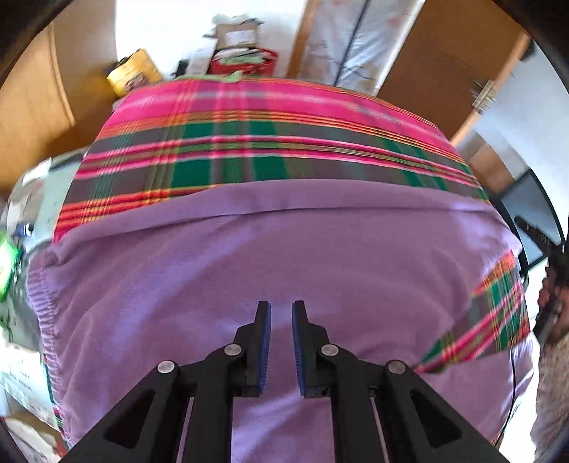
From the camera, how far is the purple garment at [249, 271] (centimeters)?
14.7
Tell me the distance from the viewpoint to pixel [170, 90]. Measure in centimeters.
24.1
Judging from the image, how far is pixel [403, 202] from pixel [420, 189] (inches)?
1.8
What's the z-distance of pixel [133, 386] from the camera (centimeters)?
9.4
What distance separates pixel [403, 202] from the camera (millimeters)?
208
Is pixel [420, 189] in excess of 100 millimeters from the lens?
yes
